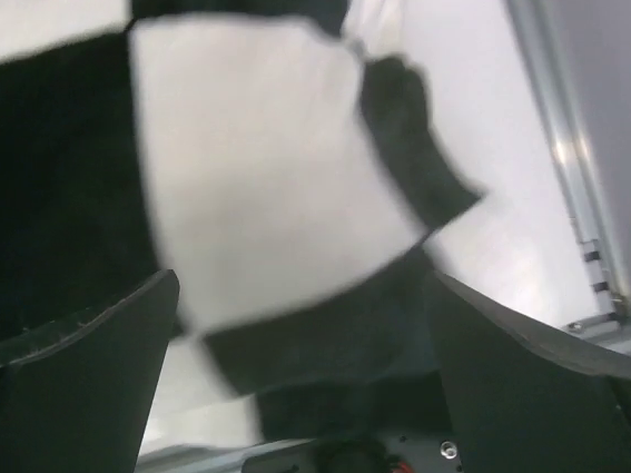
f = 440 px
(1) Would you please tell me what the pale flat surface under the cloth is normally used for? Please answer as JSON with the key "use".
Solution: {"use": "supporting items while they are worked on or handled"}
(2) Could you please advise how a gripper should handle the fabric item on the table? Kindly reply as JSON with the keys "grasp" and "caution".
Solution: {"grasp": "pinch a loose edge or fold gently and lift slowly", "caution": "avoid pulling hard or snagging the fabric"}
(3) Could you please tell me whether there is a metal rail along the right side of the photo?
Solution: Yes, there is.
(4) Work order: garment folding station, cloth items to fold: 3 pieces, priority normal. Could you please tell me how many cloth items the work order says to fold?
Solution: 3 pieces
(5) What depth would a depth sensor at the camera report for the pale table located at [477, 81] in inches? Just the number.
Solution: 16.3
